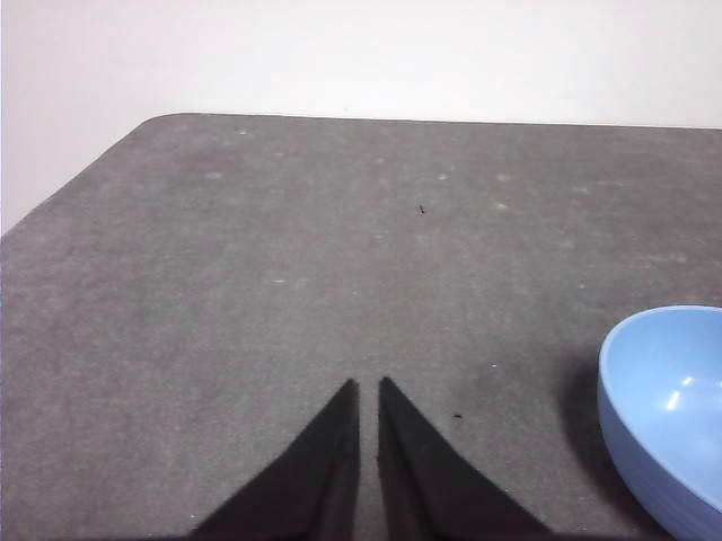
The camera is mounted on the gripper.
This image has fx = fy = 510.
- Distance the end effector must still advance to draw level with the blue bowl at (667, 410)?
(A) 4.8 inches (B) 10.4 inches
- A
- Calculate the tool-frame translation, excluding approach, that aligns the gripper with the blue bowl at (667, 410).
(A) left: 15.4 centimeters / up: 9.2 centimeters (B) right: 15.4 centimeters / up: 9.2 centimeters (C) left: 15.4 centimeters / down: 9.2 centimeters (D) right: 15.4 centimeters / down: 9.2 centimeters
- D
